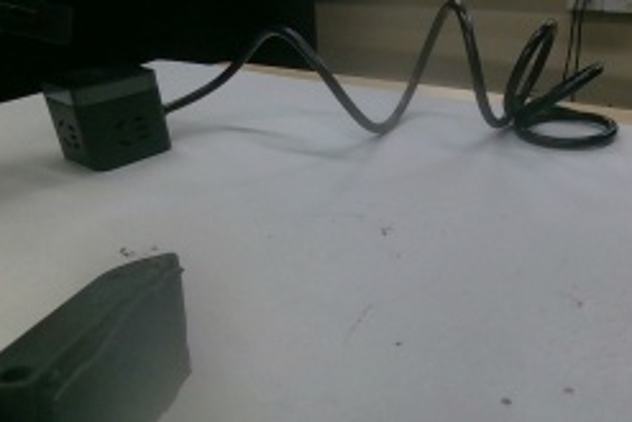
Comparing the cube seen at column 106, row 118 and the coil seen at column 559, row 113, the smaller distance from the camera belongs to the cube.
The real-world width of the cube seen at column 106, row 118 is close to 7.2 cm.
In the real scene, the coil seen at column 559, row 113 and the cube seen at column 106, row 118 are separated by 31.7 cm, point to point.
